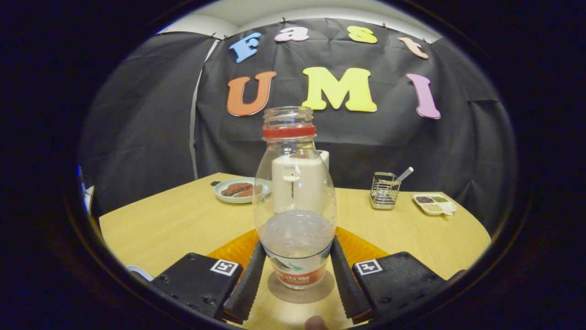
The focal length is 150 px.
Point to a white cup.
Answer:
(297, 183)

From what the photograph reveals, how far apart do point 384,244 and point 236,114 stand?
0.91 meters

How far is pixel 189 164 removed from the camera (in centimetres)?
83.7

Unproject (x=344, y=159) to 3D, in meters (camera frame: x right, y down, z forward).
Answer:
(0.197, -0.054, 0.601)

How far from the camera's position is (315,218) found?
93 mm

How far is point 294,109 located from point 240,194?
1.438ft

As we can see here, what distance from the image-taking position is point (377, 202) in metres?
0.36

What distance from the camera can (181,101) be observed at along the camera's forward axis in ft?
2.28

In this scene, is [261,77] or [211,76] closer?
[261,77]

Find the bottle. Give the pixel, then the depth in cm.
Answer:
(295, 201), 9.0 cm

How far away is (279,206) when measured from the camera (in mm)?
91

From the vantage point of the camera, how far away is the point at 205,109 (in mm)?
809

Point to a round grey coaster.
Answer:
(301,293)

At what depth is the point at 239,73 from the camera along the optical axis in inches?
28.49

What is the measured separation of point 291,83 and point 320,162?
0.73 meters

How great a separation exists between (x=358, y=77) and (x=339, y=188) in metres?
0.59

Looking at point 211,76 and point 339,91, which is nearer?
point 339,91

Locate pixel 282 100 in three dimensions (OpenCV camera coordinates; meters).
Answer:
(-0.070, -0.392, 0.658)

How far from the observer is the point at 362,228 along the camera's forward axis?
0.951ft

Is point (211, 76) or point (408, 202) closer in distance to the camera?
point (408, 202)
